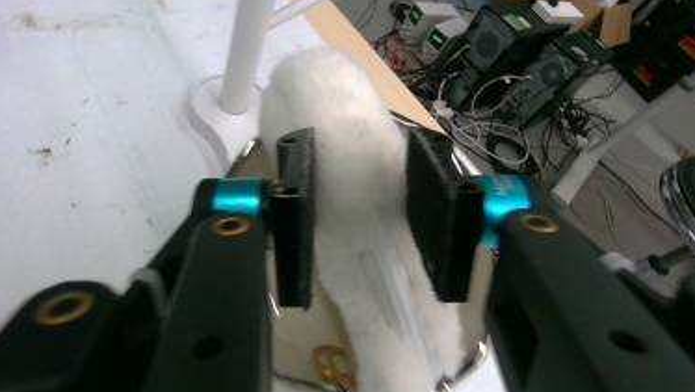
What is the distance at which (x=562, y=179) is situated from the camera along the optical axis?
154.3 cm

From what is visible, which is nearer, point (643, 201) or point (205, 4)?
point (205, 4)

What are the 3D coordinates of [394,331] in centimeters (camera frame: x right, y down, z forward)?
(1.4, 4.0, 12.2)

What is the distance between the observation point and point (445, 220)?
8.8 centimetres

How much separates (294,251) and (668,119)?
252.4 centimetres

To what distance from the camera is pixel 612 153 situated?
76.02 inches

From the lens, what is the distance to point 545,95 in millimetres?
1528

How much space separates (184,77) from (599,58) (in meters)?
1.62

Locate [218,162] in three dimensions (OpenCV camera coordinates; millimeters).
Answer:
(-87, -23, 269)

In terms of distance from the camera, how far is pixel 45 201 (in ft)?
0.70

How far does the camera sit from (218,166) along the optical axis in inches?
10.51

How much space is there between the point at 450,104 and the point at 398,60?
32.1 centimetres

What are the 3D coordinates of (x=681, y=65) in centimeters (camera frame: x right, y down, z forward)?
(173.1, -67.9, 215.5)

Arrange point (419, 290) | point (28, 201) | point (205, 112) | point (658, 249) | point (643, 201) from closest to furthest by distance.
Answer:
1. point (419, 290)
2. point (28, 201)
3. point (205, 112)
4. point (658, 249)
5. point (643, 201)

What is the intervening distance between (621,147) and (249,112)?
2.21m

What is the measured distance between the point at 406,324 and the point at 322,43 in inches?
12.85

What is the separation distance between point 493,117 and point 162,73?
1567 millimetres

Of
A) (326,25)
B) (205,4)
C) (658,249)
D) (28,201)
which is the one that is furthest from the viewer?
(658,249)

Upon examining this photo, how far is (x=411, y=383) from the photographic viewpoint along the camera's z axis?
132mm

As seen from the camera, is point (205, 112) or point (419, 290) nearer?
point (419, 290)

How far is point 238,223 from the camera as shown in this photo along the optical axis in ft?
0.25

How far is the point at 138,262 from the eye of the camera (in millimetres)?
214

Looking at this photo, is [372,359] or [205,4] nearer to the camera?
[372,359]
